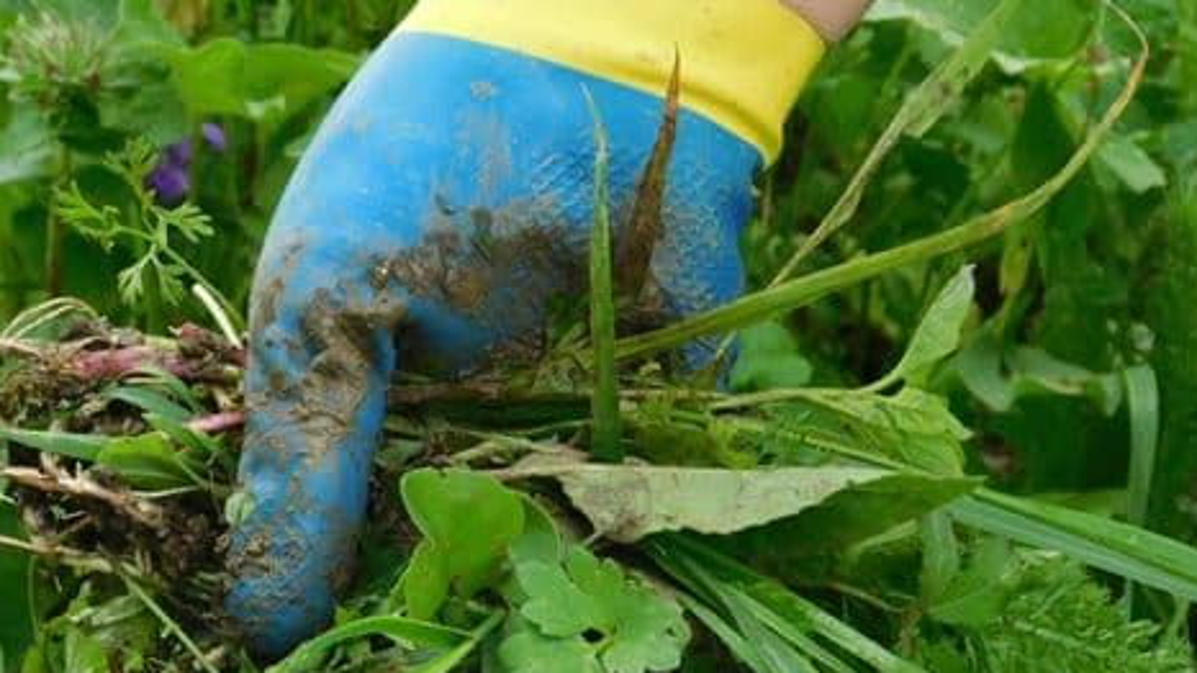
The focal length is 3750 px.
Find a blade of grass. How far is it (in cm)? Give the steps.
Position in the image: (895, 255)
Opposite edges: (622, 358), (1146, 70)
Apparent size = sqrt((1146 - 622)**2 + (358 - 70)**2) = 598 px
Physical size ~ 12.3 cm
Distance from the camera = focal length * physical size / apparent size = 3750 * 12.3 / 598 = 77.1 cm
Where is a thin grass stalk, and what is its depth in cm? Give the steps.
Position in the image: (602, 312)
Opposite edges: (589, 96), (607, 461)
Apparent size = sqrt((607 - 589)**2 + (461 - 96)**2) = 365 px
Physical size ~ 7.6 cm
Distance from the camera = focal length * physical size / apparent size = 3750 * 7.6 / 365 = 78.1 cm
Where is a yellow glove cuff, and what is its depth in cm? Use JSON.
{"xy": [617, 6], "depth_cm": 83.4}
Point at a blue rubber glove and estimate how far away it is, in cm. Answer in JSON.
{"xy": [476, 227], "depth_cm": 81.7}
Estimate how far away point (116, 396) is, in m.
0.82
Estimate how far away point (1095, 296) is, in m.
1.03
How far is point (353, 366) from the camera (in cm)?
80.0
